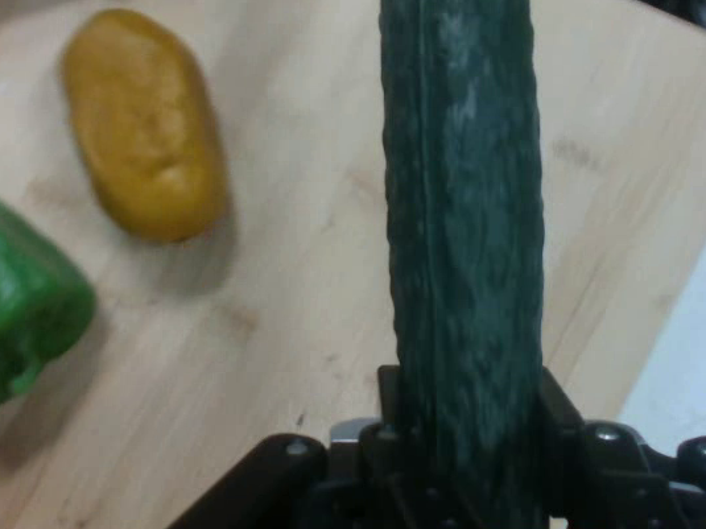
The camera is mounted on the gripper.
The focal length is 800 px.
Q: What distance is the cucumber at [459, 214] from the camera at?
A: ~14.5 cm
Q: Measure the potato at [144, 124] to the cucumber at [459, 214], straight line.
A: ~17.8 cm
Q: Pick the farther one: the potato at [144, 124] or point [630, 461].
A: the potato at [144, 124]
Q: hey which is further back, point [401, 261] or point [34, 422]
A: point [34, 422]
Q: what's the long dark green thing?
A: A cucumber
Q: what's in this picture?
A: A gripper is at a long dark green cucumber, with a yellowish-brown potato-like item and part of a green pepper lying on a light wooden surface.
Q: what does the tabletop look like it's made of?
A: It looks like light-coloured wood.
